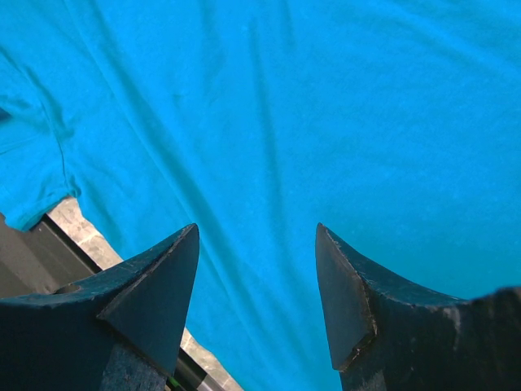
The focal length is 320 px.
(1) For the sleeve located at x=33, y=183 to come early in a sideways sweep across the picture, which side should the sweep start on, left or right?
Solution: left
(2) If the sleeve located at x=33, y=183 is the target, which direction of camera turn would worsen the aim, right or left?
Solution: right
